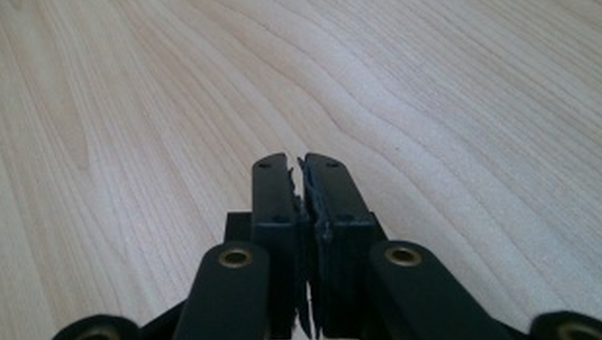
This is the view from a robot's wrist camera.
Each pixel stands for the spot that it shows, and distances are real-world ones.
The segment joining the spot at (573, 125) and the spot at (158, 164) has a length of 7 inches.
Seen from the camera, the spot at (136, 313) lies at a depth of 6 inches.
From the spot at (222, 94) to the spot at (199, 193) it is 2 inches.
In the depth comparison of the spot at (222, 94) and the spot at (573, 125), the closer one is the spot at (573, 125).
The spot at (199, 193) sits 7 inches from the camera.
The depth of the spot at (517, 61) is 7 inches.
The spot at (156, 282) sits 7 inches from the camera.
